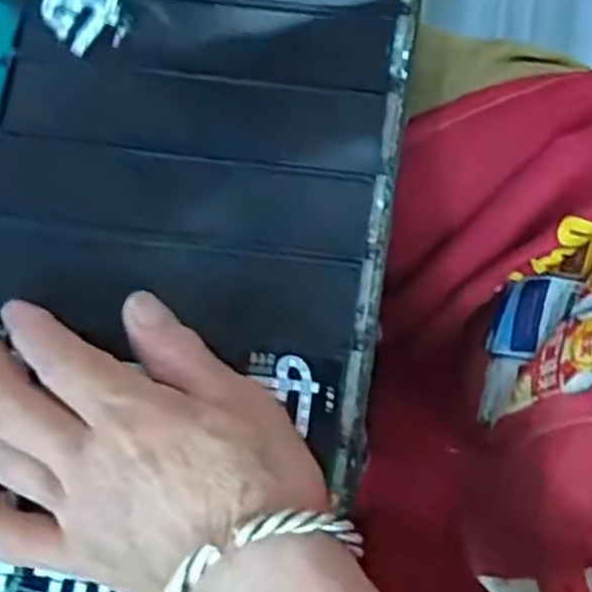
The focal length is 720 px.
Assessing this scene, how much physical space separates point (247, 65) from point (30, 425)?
0.177 metres

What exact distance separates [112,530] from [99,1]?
193 millimetres

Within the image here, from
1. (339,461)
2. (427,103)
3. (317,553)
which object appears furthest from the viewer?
(427,103)

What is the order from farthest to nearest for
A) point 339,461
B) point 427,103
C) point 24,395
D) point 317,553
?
point 427,103
point 339,461
point 24,395
point 317,553

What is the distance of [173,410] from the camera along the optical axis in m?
0.256

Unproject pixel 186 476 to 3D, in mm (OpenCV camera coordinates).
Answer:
(-36, 59, 248)

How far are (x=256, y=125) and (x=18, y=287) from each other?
12.3cm

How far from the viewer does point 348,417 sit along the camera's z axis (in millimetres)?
301

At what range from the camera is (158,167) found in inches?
12.65

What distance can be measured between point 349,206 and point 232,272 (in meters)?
0.058

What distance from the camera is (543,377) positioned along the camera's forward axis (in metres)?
0.313

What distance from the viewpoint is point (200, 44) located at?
0.329m

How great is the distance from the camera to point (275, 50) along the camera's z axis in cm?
32.5

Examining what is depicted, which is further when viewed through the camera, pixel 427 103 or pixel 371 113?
pixel 427 103

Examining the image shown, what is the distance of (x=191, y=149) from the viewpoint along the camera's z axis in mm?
321

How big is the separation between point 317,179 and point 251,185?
0.096 ft

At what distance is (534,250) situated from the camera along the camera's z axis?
13.40 inches

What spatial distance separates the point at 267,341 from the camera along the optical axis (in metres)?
0.304

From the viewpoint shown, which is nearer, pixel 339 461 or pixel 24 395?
pixel 24 395

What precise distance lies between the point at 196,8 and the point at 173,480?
0.691 feet

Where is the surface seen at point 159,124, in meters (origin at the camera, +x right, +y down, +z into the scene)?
(-0.061, -0.077, 0.323)

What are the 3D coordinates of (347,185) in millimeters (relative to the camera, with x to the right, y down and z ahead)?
(23, -49, 314)

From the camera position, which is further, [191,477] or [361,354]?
[361,354]
